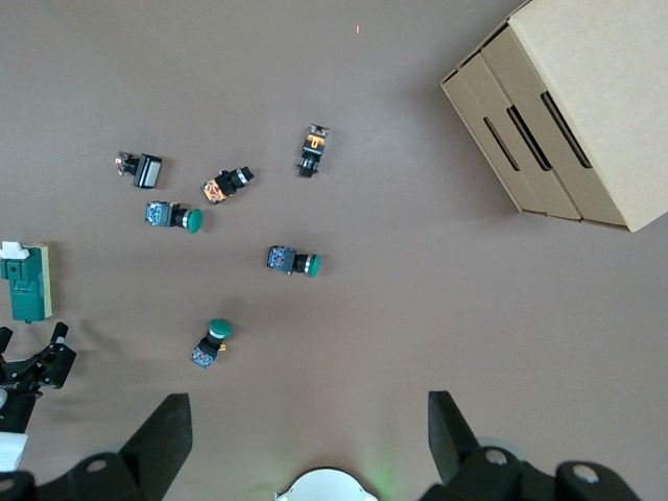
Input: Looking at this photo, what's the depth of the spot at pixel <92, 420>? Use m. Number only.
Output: 0.713
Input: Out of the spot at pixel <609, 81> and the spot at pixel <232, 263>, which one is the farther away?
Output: spot at pixel <232, 263>
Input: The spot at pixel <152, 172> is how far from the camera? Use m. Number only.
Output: 0.615
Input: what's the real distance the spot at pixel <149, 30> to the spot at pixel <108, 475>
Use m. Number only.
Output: 0.668
